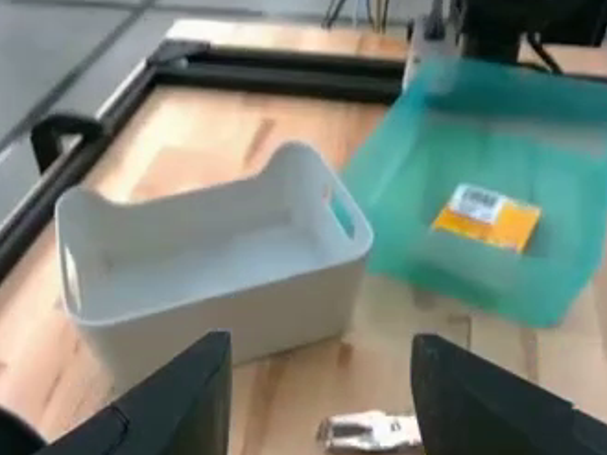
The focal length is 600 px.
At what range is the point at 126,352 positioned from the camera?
1.139ft

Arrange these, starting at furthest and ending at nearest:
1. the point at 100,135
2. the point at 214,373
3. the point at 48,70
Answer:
1. the point at 48,70
2. the point at 100,135
3. the point at 214,373

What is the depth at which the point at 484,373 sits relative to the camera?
0.088 meters

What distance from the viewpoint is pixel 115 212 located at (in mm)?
447

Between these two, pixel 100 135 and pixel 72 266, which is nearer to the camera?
pixel 72 266

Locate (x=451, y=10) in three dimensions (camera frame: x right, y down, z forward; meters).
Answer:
(0.144, -0.214, 0.605)

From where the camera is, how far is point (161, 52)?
0.710 metres

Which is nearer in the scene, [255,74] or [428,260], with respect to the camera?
[428,260]

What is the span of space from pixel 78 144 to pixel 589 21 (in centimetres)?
71.9

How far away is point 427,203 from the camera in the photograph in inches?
20.74

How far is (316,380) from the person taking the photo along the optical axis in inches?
15.37

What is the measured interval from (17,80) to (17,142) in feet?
1.498

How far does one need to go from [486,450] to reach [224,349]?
4.2cm

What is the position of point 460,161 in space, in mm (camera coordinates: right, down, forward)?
(146, -62, 573)

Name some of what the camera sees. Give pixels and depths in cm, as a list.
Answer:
- yellow pack [486, 216]: 49.9 cm

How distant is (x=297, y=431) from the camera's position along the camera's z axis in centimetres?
36.1

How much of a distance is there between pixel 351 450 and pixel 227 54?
50.6 centimetres

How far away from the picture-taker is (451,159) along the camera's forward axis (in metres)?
0.575
